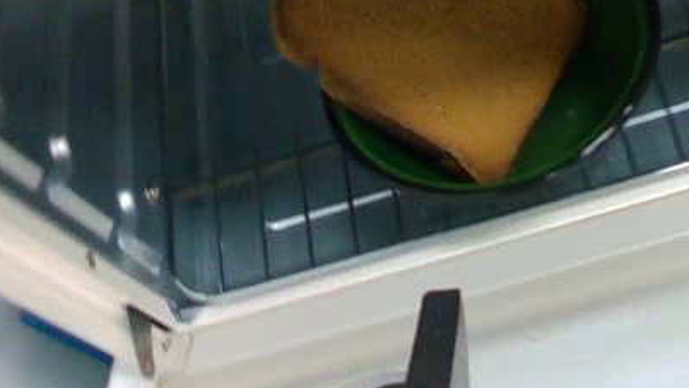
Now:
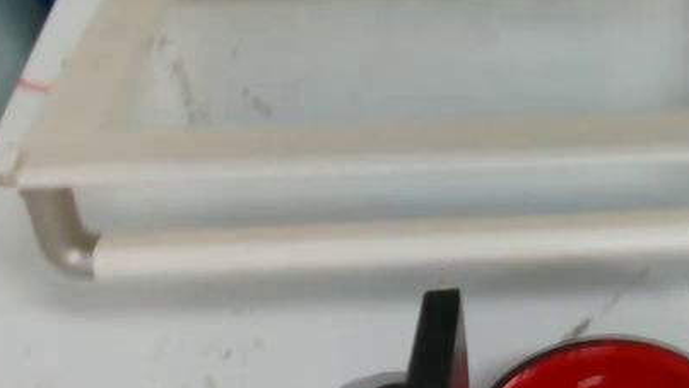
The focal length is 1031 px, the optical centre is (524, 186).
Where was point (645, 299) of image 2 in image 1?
out of view
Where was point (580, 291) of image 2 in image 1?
out of view
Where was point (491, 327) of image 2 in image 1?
out of view
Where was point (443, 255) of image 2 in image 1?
out of view
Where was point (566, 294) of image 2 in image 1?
out of view
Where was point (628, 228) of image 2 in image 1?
out of view
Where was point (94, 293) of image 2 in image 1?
out of view
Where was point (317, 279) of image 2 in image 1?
out of view
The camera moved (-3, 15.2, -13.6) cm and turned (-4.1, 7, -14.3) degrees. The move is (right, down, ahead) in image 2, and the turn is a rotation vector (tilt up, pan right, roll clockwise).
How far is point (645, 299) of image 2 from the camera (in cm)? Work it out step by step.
Match in image 1: out of view, so can't triangulate
Estimated depth ≈ 54.1 cm
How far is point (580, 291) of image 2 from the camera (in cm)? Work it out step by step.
Match in image 1: out of view, so can't triangulate
Estimated depth ≈ 54.3 cm
